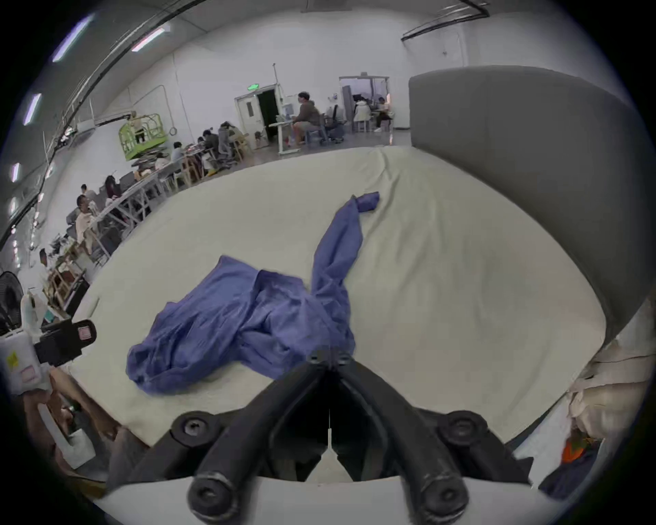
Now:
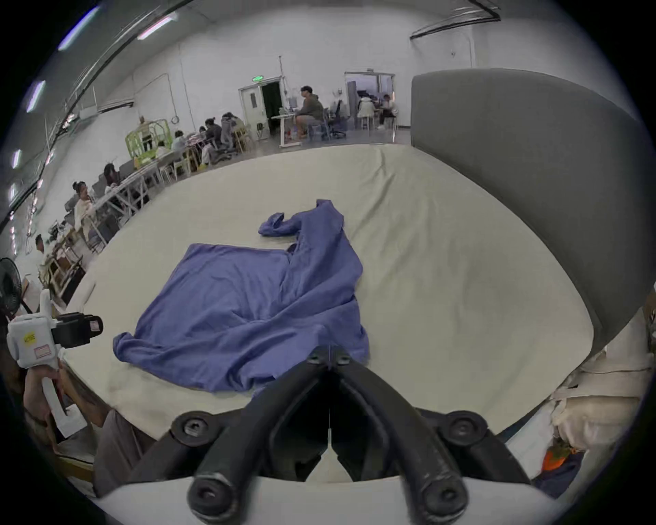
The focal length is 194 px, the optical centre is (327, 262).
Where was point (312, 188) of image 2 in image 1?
[317, 194]
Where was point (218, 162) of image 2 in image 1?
[218, 172]
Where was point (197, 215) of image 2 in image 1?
[201, 225]
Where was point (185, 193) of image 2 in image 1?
[187, 204]
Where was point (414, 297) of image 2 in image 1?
[434, 298]
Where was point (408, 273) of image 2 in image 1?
[425, 274]
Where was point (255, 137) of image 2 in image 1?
[253, 146]
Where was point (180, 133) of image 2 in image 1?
[179, 144]
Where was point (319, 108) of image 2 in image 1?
[315, 114]
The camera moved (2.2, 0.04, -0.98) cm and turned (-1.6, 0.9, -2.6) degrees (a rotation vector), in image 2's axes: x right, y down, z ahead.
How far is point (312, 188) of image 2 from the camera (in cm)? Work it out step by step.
Match in image 1: (317, 194)
Lens distortion: small
Without the rotation = (317, 194) rotated by (1.6, -0.9, 2.6) degrees = (317, 187)
Parallax in x = 317 − 312 = 5 px, too small to triangulate
Depth ≈ 62.0 cm
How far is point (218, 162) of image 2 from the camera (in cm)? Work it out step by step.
Match in image 1: (218, 172)
Lens distortion: too large to triangulate
Depth ≈ 384.3 cm
